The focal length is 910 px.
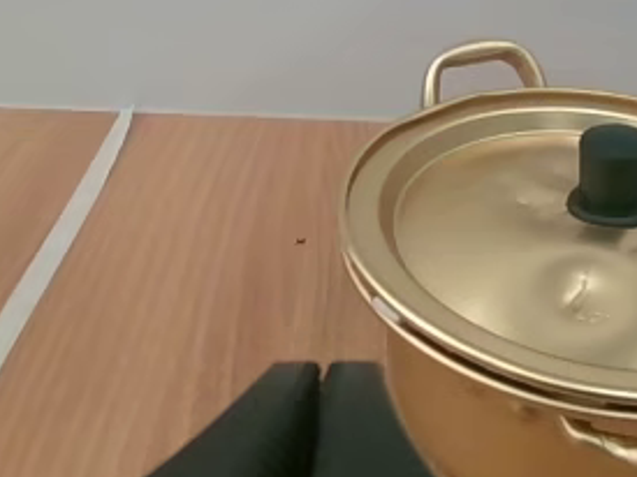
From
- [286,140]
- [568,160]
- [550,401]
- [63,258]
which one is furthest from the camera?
[286,140]

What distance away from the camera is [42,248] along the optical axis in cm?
40.1

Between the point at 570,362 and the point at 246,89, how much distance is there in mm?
304

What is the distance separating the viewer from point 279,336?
35.0 cm

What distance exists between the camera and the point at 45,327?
0.357m

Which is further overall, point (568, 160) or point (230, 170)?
point (230, 170)

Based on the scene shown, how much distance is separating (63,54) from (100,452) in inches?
10.14

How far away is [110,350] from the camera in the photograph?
0.346 meters

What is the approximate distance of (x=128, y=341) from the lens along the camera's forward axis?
350 millimetres

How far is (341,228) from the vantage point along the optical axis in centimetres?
27.7

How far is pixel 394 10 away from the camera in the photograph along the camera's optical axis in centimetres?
45.7

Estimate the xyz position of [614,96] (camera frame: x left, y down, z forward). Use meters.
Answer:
(-0.117, -0.056, 0.343)

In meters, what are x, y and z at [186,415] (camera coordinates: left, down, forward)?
(0.044, 0.059, 0.318)

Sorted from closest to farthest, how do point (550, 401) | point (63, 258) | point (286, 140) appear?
point (550, 401) < point (63, 258) < point (286, 140)

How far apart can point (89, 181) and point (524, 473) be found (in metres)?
0.270

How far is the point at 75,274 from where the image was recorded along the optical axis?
38.5cm

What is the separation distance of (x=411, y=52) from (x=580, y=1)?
3.59 inches

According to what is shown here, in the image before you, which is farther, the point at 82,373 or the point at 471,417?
the point at 82,373

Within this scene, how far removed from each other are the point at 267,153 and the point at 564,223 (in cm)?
22.2

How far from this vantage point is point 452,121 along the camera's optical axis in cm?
33.1

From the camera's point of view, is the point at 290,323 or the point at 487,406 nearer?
the point at 487,406

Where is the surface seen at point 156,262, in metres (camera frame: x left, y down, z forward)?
(0.067, 0.010, 0.391)

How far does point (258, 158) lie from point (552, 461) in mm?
255
